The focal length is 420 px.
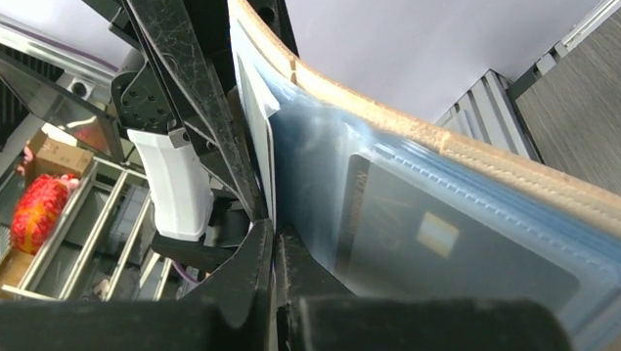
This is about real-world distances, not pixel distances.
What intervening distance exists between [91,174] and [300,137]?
4350 millimetres

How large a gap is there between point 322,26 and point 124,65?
1.246ft

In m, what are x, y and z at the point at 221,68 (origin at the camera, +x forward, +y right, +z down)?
(0.184, -0.039, -0.047)

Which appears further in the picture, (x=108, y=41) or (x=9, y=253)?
(x=9, y=253)

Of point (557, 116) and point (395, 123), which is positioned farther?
point (557, 116)

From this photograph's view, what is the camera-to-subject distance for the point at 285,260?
0.10 m

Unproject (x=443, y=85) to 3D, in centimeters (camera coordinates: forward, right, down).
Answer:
(69.6, 21.2, -14.5)

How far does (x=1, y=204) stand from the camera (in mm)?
3673

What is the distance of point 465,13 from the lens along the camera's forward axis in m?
0.61

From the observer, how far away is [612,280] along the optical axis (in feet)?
0.28

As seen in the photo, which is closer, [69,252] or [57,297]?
[57,297]

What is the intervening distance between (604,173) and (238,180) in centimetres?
41.8

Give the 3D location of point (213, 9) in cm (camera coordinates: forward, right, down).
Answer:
(18.2, -4.2, -7.2)

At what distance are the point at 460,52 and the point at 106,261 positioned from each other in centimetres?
383.4

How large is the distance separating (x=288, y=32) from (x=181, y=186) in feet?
0.83

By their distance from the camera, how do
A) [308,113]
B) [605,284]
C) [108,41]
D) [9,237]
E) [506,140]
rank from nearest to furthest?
[605,284] → [308,113] → [506,140] → [108,41] → [9,237]

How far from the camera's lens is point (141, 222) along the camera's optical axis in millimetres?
3910

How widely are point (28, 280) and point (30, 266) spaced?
0.404ft

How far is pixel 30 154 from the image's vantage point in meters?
3.68

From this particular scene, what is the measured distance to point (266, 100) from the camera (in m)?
0.13

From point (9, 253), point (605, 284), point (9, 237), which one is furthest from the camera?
point (9, 237)

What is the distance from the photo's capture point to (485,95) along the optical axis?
65.7cm

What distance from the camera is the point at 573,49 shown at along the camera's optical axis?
0.54 meters
